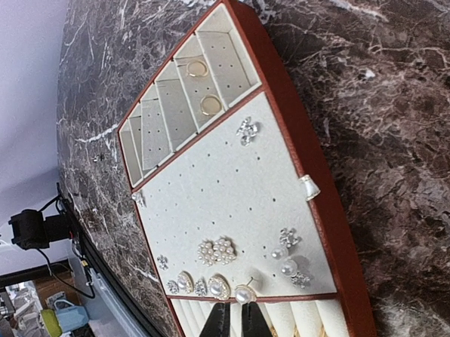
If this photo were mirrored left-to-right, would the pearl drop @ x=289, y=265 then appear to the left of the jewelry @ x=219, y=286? yes
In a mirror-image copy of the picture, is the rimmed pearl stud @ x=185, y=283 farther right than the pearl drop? yes
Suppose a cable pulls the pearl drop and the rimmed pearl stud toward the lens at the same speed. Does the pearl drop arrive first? yes
